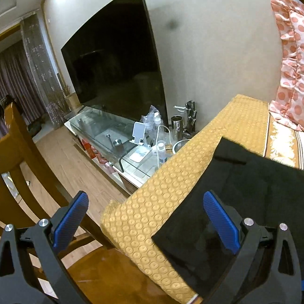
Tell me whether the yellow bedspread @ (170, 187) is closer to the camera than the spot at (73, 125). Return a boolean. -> True
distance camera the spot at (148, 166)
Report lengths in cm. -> Somewhere near 69.1 centimeters.
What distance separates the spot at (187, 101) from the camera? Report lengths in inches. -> Around 28.3 inches.
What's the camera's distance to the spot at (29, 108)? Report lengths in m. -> Roughly 2.355 meters from the viewpoint.
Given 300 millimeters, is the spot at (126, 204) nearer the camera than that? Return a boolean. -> True
